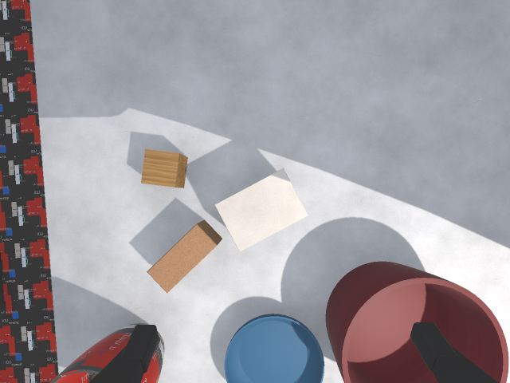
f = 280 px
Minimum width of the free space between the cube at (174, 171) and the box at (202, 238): 4.0 cm
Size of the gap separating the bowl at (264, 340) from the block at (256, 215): 7.2 cm
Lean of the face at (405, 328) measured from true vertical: 90 degrees
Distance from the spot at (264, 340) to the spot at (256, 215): 14.2 cm
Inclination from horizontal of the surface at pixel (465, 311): 87 degrees
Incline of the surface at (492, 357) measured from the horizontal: 89 degrees
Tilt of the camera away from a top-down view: 1 degree
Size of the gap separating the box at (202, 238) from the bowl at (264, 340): 7.4 cm
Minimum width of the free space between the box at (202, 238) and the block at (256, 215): 1.8 cm
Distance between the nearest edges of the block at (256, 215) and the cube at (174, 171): 4.4 cm
